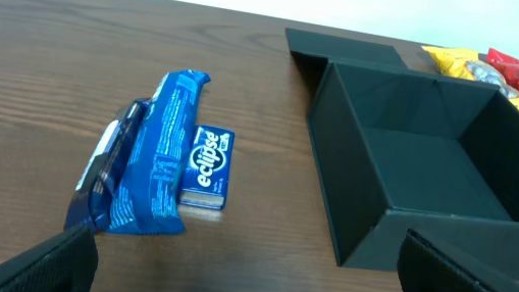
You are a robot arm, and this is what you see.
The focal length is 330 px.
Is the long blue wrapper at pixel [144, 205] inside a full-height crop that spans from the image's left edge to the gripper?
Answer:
yes
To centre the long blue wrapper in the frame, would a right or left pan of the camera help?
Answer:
left
